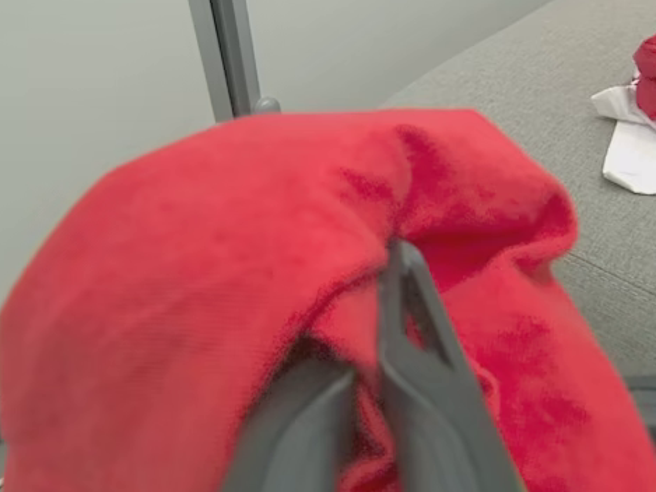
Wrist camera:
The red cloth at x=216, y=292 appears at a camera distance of 8 cm.
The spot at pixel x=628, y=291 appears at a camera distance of 41 cm.
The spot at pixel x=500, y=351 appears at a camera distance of 9 cm.
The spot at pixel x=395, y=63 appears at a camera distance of 100 cm.
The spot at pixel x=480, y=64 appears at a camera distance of 62 cm.
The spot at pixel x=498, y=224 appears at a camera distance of 10 cm.
